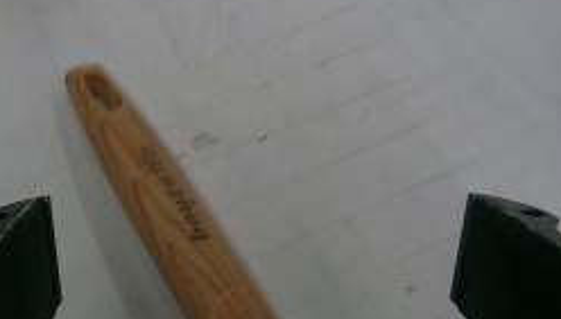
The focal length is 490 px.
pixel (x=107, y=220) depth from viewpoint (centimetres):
15.9
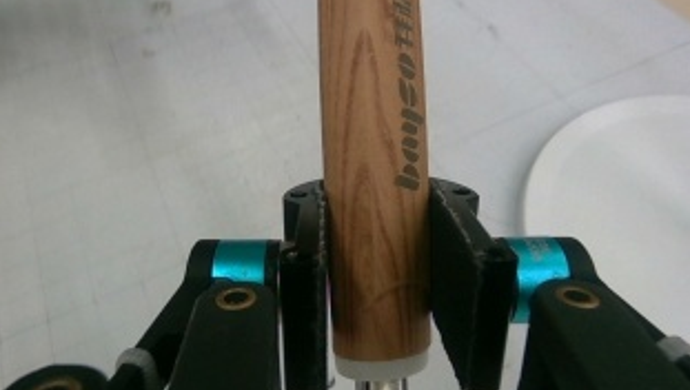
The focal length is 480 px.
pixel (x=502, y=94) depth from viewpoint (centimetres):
31.7
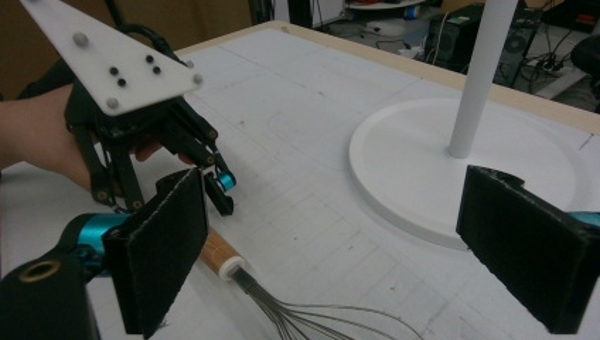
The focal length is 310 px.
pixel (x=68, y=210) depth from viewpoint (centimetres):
29.7
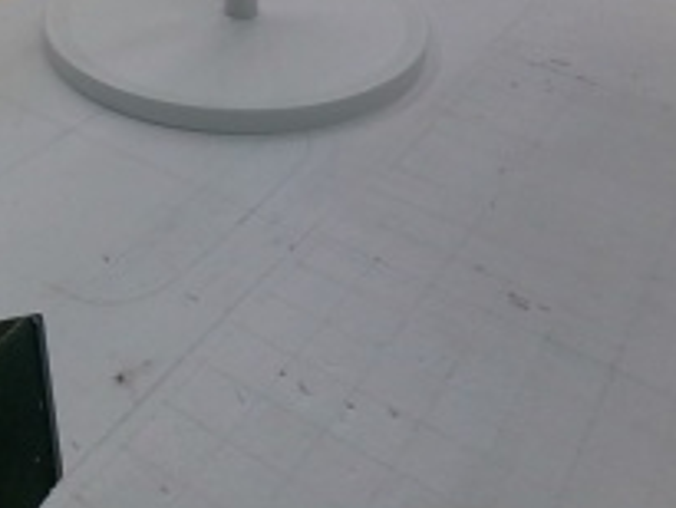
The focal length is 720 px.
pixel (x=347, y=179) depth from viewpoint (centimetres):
32.2
